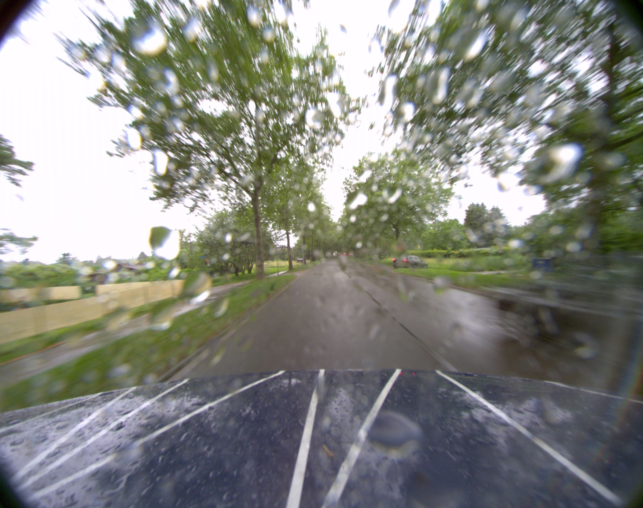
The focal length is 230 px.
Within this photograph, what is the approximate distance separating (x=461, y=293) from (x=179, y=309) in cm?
1465

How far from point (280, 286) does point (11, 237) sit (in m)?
23.0

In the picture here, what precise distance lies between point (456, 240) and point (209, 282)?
54504 millimetres

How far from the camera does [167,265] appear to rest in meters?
30.7

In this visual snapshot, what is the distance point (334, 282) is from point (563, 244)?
18249mm

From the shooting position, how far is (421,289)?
397 inches

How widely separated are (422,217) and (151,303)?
28.6 metres

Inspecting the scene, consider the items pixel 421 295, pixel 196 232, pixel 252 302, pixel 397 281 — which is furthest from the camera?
pixel 196 232

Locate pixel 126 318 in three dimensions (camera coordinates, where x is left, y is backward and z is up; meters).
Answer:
(10.30, -11.86, -3.26)

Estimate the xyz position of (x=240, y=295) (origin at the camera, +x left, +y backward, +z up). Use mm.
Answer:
(3792, -10331, -1778)

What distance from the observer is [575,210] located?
66.3 feet

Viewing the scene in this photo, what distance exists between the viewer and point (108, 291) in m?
18.0

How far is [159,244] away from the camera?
178 ft

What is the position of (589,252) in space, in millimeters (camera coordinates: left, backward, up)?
(-9493, -8037, 131)

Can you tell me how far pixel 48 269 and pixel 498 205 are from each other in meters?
94.6

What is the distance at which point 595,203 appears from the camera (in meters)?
8.03

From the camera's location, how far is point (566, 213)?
19.1 meters

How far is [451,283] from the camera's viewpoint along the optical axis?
10456 millimetres

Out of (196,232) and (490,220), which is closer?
(196,232)

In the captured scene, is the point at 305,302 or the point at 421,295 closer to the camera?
the point at 305,302

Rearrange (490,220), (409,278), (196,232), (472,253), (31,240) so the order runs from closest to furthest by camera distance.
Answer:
(409,278)
(31,240)
(196,232)
(472,253)
(490,220)

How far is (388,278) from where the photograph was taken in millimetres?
15081

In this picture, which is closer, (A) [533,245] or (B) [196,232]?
(A) [533,245]
